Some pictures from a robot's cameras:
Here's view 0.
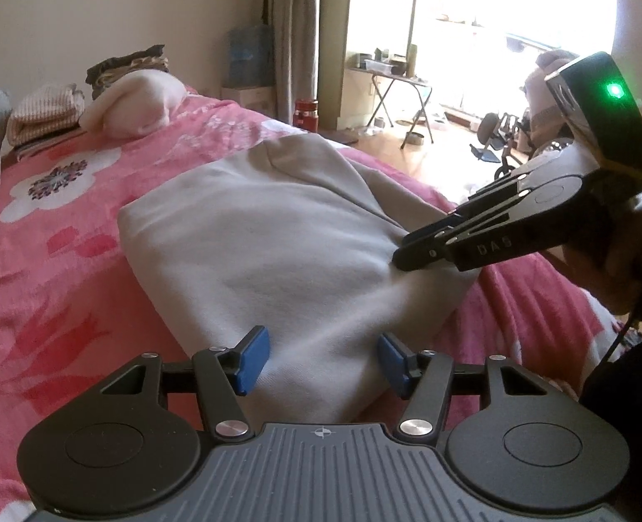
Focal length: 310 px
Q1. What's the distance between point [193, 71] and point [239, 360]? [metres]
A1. I'd say 1.887 m.

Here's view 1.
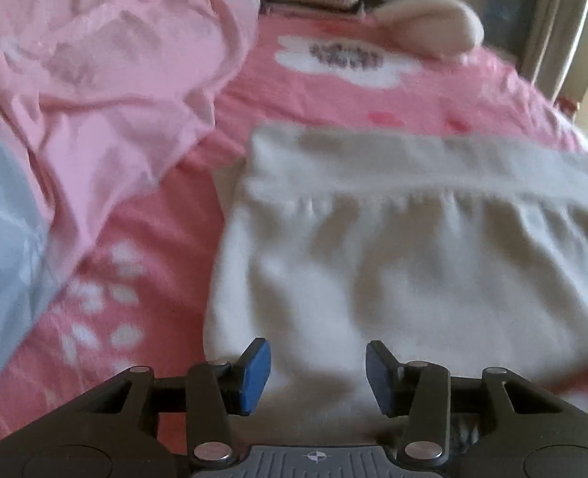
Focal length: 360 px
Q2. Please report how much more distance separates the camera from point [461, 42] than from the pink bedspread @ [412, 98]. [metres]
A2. Roughly 0.069 m farther from the camera.

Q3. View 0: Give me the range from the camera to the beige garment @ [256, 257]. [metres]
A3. 0.193 m or so.

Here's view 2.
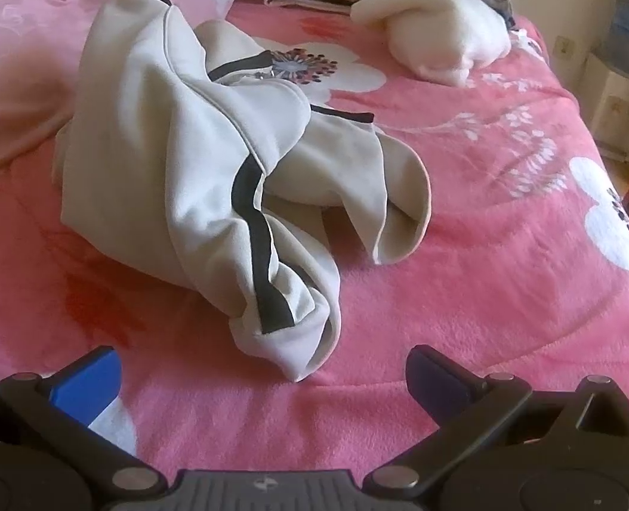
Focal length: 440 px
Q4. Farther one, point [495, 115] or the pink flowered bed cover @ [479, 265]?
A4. I think point [495, 115].

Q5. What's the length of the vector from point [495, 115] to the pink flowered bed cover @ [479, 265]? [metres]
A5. About 0.269 m, straight-line.

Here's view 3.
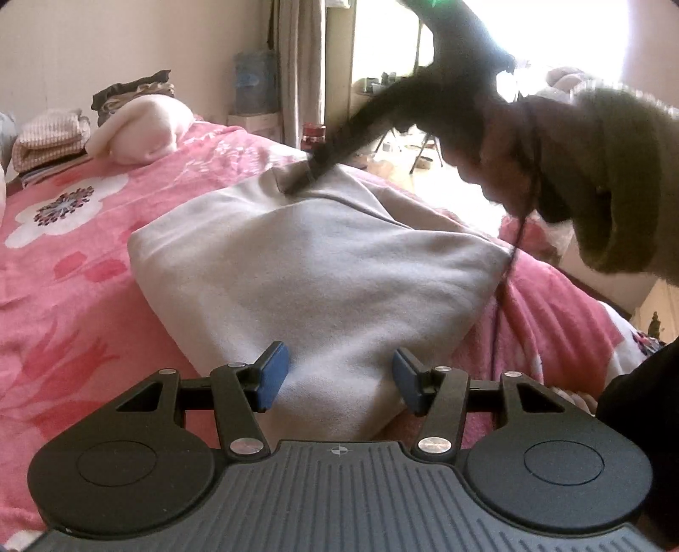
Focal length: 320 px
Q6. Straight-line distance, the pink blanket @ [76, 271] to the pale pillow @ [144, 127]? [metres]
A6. About 0.348 m apart.

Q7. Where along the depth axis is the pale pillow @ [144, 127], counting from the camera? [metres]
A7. 0.454 m or so.

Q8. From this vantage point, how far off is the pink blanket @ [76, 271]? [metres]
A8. About 0.252 m from the camera.

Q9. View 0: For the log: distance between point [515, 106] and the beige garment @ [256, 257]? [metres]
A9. It's about 2.947 m.

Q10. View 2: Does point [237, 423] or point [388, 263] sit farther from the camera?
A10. Farther: point [388, 263]

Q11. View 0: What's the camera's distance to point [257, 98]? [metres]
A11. About 1.650 m from the camera.

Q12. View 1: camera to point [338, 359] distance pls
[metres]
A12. Maybe 0.172 m.

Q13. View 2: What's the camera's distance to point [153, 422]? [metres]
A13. Around 0.240 m.

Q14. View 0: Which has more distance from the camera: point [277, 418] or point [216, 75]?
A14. Point [216, 75] is the farther one.

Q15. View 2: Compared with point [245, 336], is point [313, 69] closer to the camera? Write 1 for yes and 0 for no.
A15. 0

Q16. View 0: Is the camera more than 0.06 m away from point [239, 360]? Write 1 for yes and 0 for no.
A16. 1

